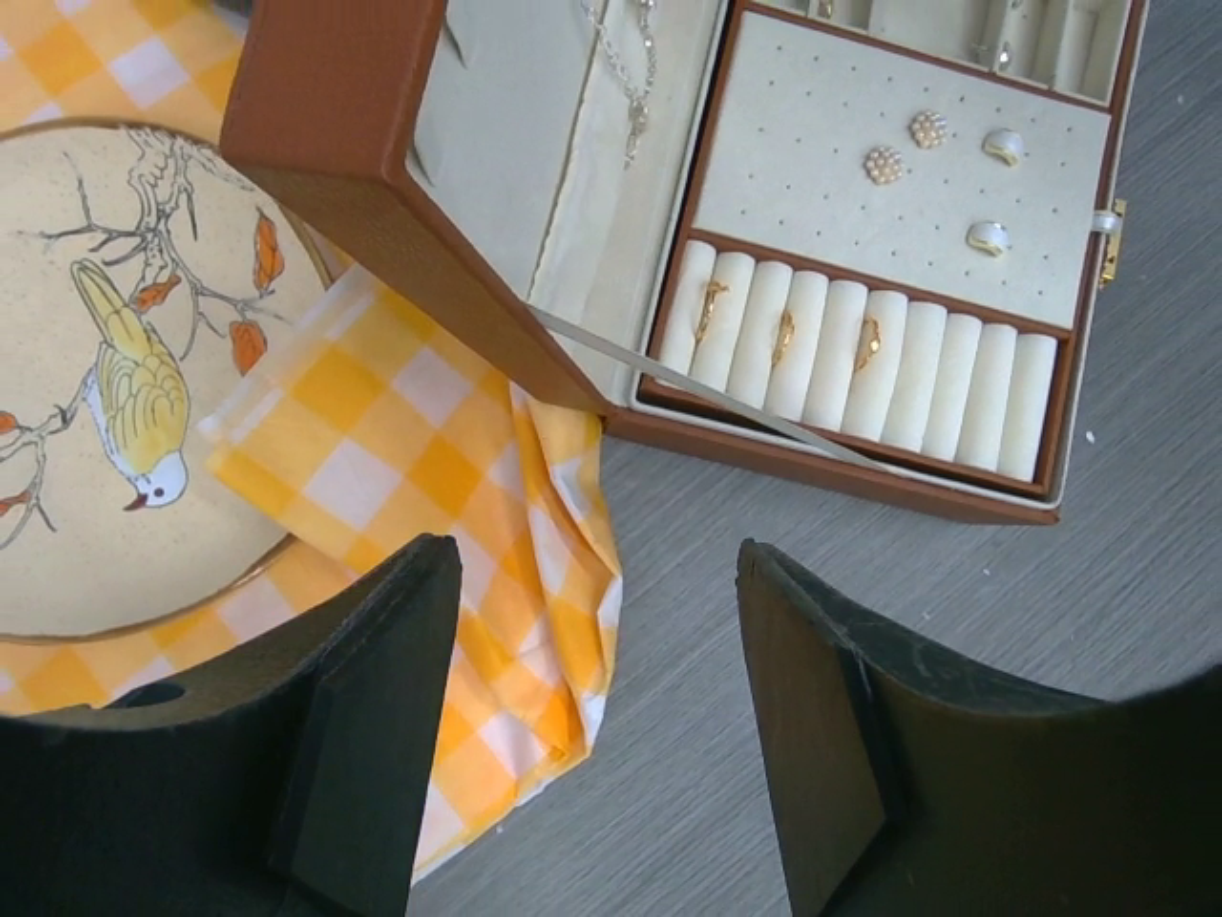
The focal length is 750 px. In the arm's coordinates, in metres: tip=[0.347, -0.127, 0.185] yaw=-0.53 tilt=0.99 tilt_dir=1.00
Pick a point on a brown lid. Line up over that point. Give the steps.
Brown lid: pixel (329, 85)
Spot straight below the gripper: (576, 551)
Error right in the picture ≈ -0.040 m
Error up in the picture ≈ 0.065 m
Picture right, in the arm's axes = (cos(yaw), sin(yaw)) = (cos(-0.53), sin(-0.53)) = (0.863, -0.506)
Picture up, in the arm's axes = (-sin(yaw), cos(yaw)) = (0.506, 0.863)
Move = error right * picture right + error up * picture up = -0.040 * (0.863, -0.506) + 0.065 * (0.506, 0.863) = (-0.002, 0.076) m
New position = tip + move = (0.347, -0.127) + (-0.002, 0.076) = (0.345, -0.051) m
Distance to move = sqrt((-0.002)^2 + 0.076^2) = 0.076 m
Lined up already (within 0.02 m)? 0.076 >= 0.02, so no
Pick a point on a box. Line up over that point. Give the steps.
Box: pixel (447, 138)
Spot straight below the gripper: (576, 551)
Error right in the picture ≈ -0.031 m
Error up in the picture ≈ 0.082 m
Picture right, in the arm's axes = (cos(yaw), sin(yaw)) = (cos(-0.53), sin(-0.53)) = (0.863, -0.506)
Picture up, in the arm's axes = (-sin(yaw), cos(yaw)) = (0.506, 0.863)
Move = error right * picture right + error up * picture up = -0.031 * (0.863, -0.506) + 0.082 * (0.506, 0.863) = (0.015, 0.086) m
New position = tip + move = (0.347, -0.127) + (0.015, 0.086) = (0.362, -0.041) m
Distance to move = sqrt(0.015^2 + 0.086^2) = 0.087 m
Lined up already (within 0.02 m)? 0.087 >= 0.02, so no
